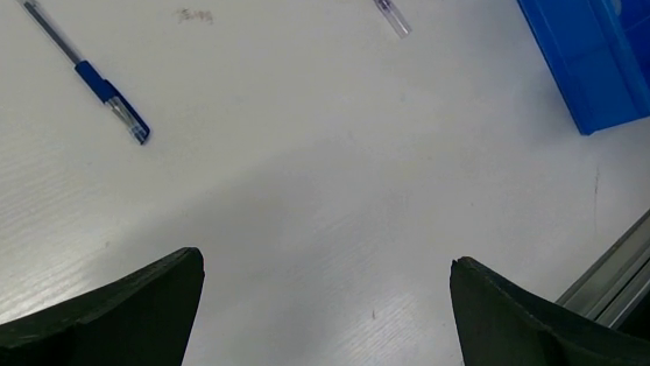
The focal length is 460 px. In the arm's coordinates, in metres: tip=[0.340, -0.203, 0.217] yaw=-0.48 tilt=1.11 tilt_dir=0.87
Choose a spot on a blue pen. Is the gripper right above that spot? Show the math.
Blue pen: at (107, 93)
Going straight down, the gripper lands at: (217, 279)
Offset right in the image ≈ -0.083 m
Offset up in the image ≈ 0.123 m
Image right, in the arm's axes = (cos(yaw), sin(yaw)) = (cos(-0.48), sin(-0.48)) = (0.887, -0.462)
Image up, in the arm's axes = (-sin(yaw), cos(yaw)) = (0.462, 0.887)
Move = offset right × image right + offset up × image up = -0.083 × (0.887, -0.462) + 0.123 × (0.462, 0.887) = (-0.017, 0.147) m
Target = tip + move = (0.340, -0.203) + (-0.017, 0.147) = (0.323, -0.056) m
Length of the move = √((-0.017)² + 0.147²) = 0.148 m
Lined up (within 0.02 m)? 0.148 ≥ 0.02, so no
